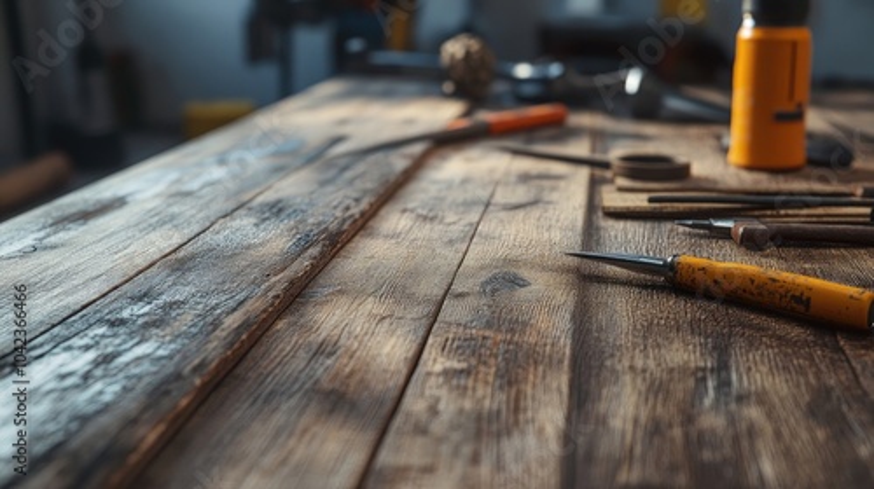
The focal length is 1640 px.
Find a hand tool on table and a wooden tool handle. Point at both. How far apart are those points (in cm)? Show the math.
Hand tool on table: at (481, 126), depth ≈ 144.7 cm
Wooden tool handle: at (518, 119), depth ≈ 148.6 cm
Difference across the image ≈ 3.5 cm
Depth difference = 148.6 − 144.7 = 3.9 cm
Distance = √(difference across the image² + depth difference²) = √(3.5² + 3.9²) = 5.2 cm
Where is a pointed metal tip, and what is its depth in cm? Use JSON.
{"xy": [630, 262], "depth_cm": 101.2}
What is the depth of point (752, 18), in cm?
124.2
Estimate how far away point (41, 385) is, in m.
0.882
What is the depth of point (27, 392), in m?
0.877
